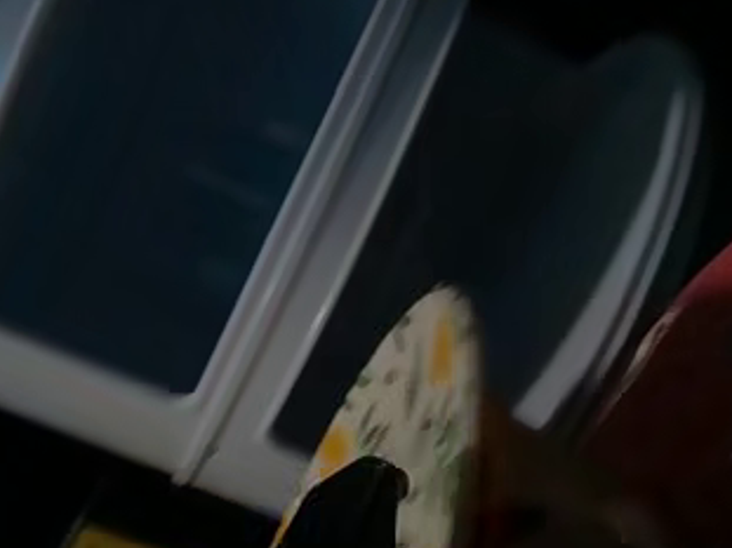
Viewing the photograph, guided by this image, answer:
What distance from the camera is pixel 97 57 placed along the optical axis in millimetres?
292

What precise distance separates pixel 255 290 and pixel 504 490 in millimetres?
154

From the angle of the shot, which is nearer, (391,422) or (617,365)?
(391,422)

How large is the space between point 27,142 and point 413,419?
0.557ft

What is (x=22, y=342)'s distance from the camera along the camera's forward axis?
0.976 ft

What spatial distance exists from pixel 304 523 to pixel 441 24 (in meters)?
0.201

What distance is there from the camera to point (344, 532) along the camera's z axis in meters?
0.089

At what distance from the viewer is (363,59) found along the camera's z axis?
26.2cm

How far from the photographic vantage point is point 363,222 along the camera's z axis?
263 mm

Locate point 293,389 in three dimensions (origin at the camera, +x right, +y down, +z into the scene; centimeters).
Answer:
(-2.1, 3.4, 28.6)

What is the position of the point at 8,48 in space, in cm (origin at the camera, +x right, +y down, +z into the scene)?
(-9.1, -5.7, 26.2)

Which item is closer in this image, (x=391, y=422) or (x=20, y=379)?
(x=391, y=422)

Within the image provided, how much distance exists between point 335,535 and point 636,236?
203 mm

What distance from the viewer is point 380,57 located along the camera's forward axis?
10.36 inches

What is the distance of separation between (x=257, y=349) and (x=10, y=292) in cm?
7.7

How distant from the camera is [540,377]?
290mm

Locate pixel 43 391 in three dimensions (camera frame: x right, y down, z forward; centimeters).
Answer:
(-10.0, 3.7, 30.9)

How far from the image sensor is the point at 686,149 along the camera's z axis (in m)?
0.274

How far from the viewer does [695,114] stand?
280mm

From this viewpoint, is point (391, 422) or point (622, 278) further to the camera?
point (622, 278)

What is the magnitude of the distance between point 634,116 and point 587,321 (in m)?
0.073
